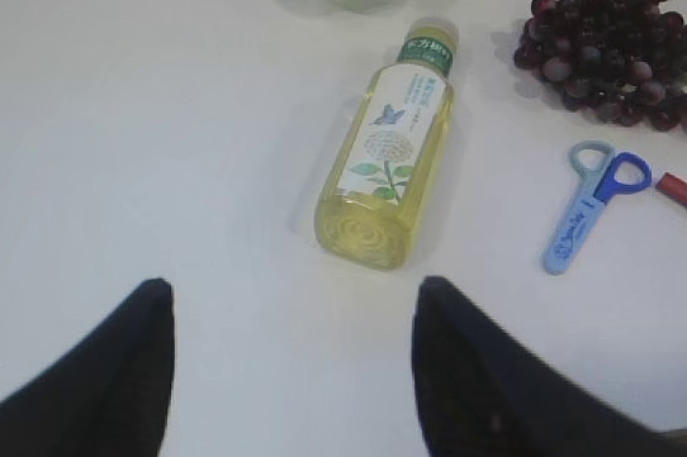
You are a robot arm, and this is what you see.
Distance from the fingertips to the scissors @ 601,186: 37.5 centimeters.
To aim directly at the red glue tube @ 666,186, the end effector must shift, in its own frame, down.
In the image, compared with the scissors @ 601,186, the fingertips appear lower.
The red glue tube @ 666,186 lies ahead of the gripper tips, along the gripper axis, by 29.3 centimeters.
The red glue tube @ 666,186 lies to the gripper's right.
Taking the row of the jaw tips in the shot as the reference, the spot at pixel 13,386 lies below it.
